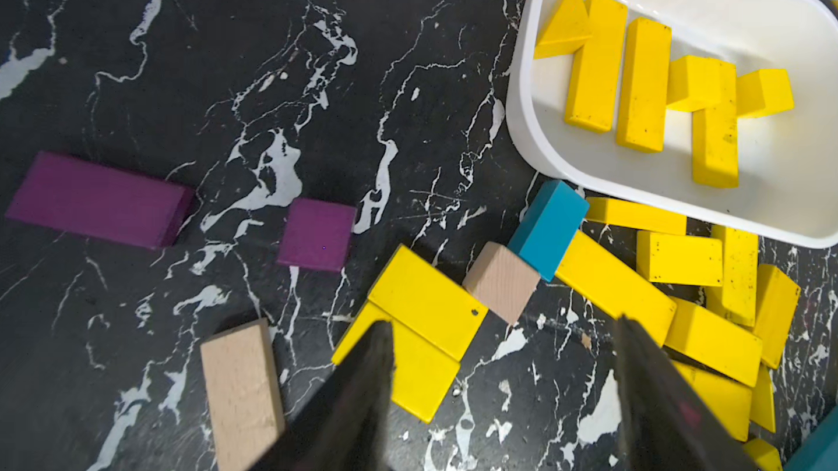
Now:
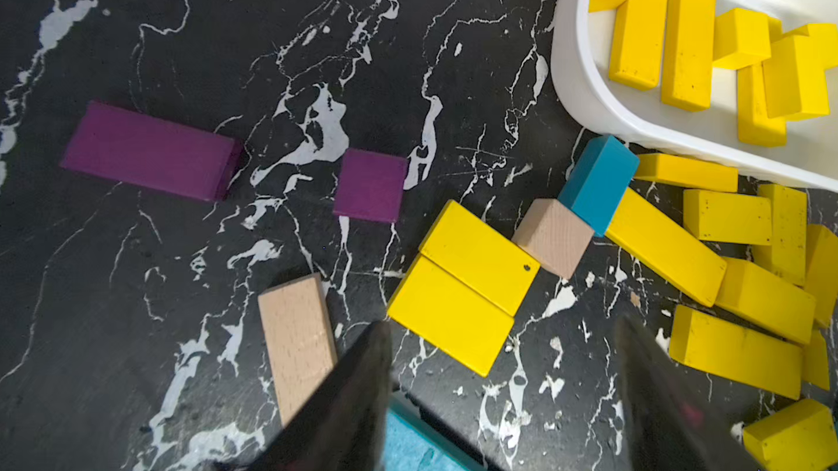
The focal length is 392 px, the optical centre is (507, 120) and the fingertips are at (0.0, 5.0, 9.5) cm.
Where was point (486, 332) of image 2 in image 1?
[432, 377]
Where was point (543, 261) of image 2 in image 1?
[490, 306]
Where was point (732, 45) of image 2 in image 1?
[683, 91]
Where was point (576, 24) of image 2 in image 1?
[519, 78]
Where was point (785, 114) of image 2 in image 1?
[737, 157]
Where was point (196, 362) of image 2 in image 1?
[136, 410]
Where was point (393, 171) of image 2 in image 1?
[340, 220]
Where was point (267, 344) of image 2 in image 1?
[207, 393]
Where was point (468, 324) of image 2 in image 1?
[414, 369]
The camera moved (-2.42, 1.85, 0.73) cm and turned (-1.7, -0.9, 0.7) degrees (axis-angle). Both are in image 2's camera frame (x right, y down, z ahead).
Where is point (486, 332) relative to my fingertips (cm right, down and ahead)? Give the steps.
Same point in image 1: (432, 377)
Lens distortion: small
With the camera's turn undone = (432, 377) rotated by (1.7, 0.9, -0.7) degrees = (443, 361)
Parallax in x = 443 − 486 = -43 px
Pixels from centre = 443 − 507 = -64 px
Depth = (focal length × move right − pixels from centre × move ahead) ÷ parallax = (392 × (-2.42) − (-64) × 0.73) ÷ (-43) = (-948.64 − (-46.72)) ÷ (-43) = -901.92 ÷ (-43) = 21.0 cm
Right of the camera ≈ -1.1 cm
Down from the camera ≈ 10.7 cm
From the fingertips = (right, down, depth) − fingertips = (-1.1, 10.7, 21.0) − (0.0, 5.0, 9.5) = (-1.1, 5.7, 11.5) cm
Would closing now pinch that exact spot? no
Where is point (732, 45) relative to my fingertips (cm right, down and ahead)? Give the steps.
Same point in image 1: (683, 91)
Lens distortion: small
With the camera's turn undone = (683, 91) rotated by (1.7, 0.9, -0.7) degrees = (691, 77)
Parallax in x = 691 − 732 = -41 px
Pixels from centre = 691 − 507 = 184 px
Depth = (focal length × move right − pixels from centre × move ahead) ÷ parallax = (392 × (-2.42) − 184 × 0.73) ÷ (-41) = (-948.64 − 134.32) ÷ (-41) = -1082.96 ÷ (-41) = 26.4 cm
Right of the camera ≈ 15.2 cm
Down from the camera ≈ -4.7 cm
From the fingertips = (right, down, depth) − fingertips = (15.2, -4.7, 26.4) − (0.0, 5.0, 9.5) = (15.2, -9.7, 16.9) cm
Would closing now pinch that exact spot? no
